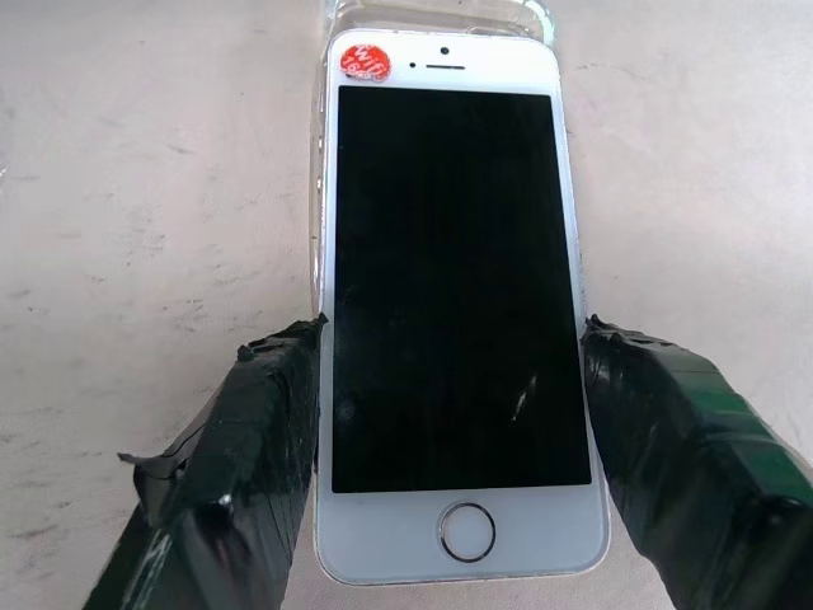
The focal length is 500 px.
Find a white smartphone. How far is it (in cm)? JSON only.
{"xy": [459, 469], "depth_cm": 9.4}
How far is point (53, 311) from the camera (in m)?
0.102
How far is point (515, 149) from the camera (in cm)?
11.2
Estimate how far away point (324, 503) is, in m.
0.091
